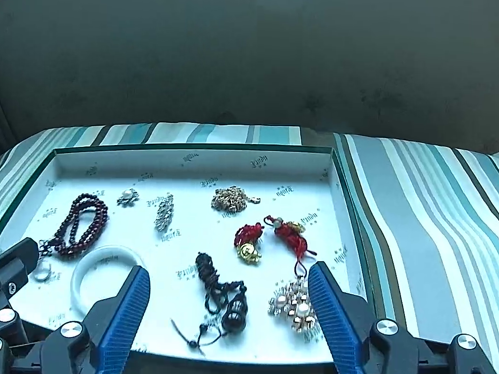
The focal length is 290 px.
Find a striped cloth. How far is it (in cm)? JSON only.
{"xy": [467, 246], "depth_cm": 21.9}
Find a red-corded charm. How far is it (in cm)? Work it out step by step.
Position in the image: (245, 241)
Edges: (245, 262), (249, 224)
Size in the image = sqrt((249 - 245)^2 + (262 - 224)^2) = 38 px
Actual size: about 3.0 cm
Distance from the camera = focal length * actual size / size in the image = 290 * 3.0 / 38 = 22.9 cm
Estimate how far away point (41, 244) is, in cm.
24.5
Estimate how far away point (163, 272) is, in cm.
22.4
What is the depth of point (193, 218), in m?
0.26
